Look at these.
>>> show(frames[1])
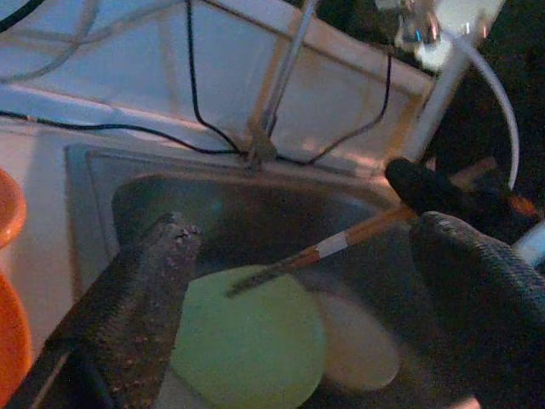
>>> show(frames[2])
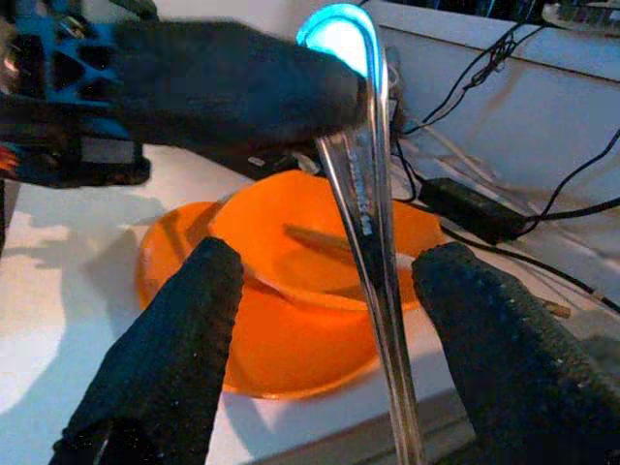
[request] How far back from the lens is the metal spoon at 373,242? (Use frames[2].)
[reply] About 10.1 centimeters from the camera.
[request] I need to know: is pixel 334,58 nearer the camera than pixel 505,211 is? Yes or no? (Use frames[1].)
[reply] no
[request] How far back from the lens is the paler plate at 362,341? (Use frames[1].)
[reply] Estimated at 50.1 centimeters.
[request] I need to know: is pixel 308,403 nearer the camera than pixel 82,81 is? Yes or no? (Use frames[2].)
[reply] no
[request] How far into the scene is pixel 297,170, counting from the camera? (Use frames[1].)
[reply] Maybe 60.9 centimeters.
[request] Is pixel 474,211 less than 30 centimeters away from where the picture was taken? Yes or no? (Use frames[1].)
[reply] yes
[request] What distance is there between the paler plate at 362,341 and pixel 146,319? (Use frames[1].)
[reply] Straight line: 49.5 centimeters.
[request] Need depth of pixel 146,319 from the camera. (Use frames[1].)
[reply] It's roughly 6.5 centimeters from the lens.
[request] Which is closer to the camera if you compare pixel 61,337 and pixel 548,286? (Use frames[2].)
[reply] Closer: pixel 61,337
